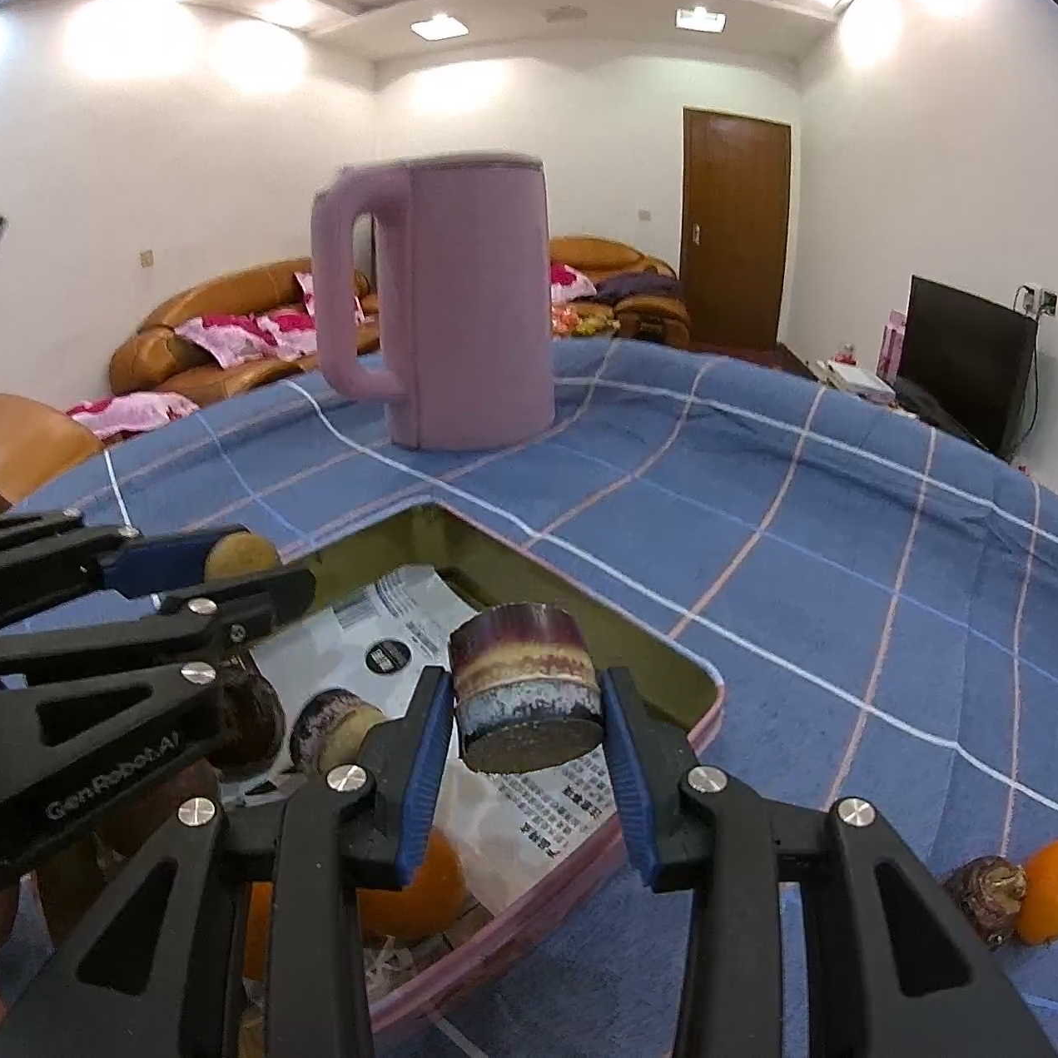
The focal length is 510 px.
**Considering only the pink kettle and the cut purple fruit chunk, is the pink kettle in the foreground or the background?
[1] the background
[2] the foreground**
[1] the background

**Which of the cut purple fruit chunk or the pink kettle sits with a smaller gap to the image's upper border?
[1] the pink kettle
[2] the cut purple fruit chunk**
[1] the pink kettle

